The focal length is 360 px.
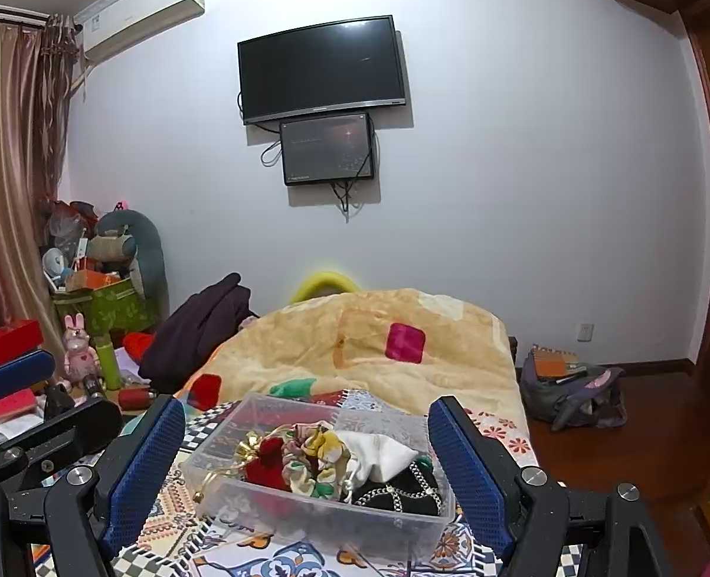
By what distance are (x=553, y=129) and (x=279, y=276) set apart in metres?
1.456

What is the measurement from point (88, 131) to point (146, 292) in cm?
114.8

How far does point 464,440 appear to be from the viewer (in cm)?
9.5

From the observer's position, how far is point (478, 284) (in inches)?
61.70

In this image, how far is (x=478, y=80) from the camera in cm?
133.2

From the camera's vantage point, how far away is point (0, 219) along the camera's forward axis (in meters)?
1.142

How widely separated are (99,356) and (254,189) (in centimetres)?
100.9

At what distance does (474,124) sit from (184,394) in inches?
57.36

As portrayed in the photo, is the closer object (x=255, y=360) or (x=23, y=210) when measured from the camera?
(x=255, y=360)

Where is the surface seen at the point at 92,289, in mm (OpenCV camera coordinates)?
(-1190, -10, 1356)

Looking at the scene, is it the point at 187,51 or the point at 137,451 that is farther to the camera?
the point at 187,51

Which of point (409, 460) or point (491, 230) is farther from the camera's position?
point (491, 230)

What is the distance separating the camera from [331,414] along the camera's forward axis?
16.59 inches

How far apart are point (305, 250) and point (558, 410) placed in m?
1.293

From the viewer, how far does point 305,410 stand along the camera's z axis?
426mm

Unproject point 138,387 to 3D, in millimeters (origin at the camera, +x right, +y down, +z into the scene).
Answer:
(-653, 299, 944)

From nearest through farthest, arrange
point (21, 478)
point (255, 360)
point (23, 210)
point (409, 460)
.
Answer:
point (21, 478)
point (409, 460)
point (255, 360)
point (23, 210)

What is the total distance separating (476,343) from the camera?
80.1 cm

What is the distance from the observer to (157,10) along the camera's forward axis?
1.283 meters

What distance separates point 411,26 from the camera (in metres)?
1.307

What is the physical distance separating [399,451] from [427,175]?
1.351 m

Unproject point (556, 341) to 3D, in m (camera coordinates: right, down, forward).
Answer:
(0.987, 0.236, 1.569)

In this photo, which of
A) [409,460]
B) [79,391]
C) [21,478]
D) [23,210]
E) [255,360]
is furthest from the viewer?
[23,210]
